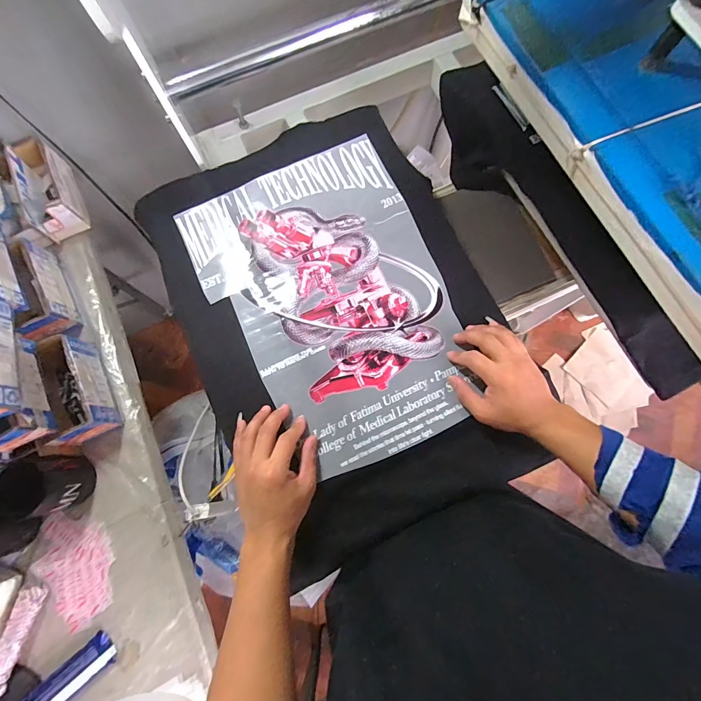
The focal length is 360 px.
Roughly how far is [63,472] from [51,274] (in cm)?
33.6

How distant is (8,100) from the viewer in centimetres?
58.2

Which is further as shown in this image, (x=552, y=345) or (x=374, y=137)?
(x=552, y=345)

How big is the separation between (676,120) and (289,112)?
2.095ft

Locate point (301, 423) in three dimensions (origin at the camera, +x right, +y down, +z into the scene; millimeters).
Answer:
(-63, 93, 452)

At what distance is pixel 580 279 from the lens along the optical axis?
53.5 centimetres

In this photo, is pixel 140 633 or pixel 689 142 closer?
pixel 689 142

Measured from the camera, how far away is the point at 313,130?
59.9 cm

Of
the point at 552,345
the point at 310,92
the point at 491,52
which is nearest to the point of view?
the point at 491,52

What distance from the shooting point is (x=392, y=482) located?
0.47m

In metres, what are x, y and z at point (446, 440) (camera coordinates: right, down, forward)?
(0.130, 0.122, 0.483)

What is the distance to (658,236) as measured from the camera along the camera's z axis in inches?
15.45

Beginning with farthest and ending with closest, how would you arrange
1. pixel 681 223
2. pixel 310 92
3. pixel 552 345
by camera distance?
pixel 552 345, pixel 310 92, pixel 681 223

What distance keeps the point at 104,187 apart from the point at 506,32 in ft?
2.57

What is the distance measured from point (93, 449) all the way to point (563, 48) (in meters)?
0.90

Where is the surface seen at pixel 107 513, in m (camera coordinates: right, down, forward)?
(-0.388, 0.260, 0.570)

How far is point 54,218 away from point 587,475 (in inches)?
35.36

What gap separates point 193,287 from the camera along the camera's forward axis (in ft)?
1.67

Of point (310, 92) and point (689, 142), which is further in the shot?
point (310, 92)

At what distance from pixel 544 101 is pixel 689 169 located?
0.599ft

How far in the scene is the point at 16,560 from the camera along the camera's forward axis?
56.1 cm

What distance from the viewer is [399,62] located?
2.502ft

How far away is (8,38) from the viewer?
54.8cm
